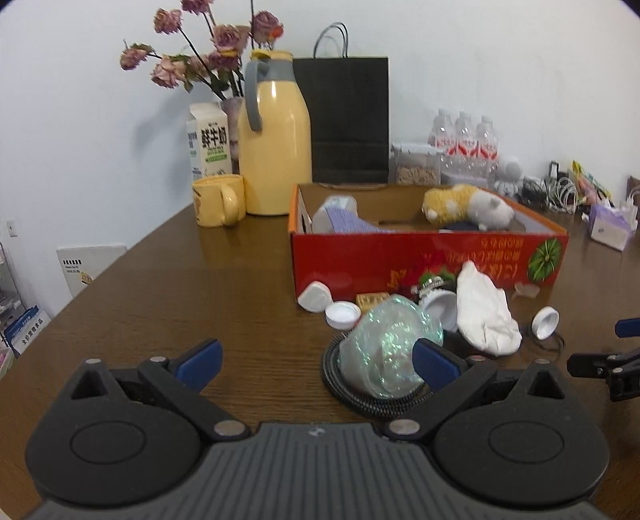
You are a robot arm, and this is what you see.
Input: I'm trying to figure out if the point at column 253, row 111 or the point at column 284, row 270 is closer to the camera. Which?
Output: The point at column 284, row 270, by the look of it.
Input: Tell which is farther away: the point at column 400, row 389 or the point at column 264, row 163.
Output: Farther: the point at column 264, row 163
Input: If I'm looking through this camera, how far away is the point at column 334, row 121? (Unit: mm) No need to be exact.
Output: That's 593 mm.
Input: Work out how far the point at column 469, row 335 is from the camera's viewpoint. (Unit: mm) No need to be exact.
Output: Close to 181 mm.
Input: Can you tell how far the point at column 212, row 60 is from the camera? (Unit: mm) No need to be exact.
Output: 455 mm.
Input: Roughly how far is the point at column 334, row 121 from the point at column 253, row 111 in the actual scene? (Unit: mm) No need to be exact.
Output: Looks like 226 mm.
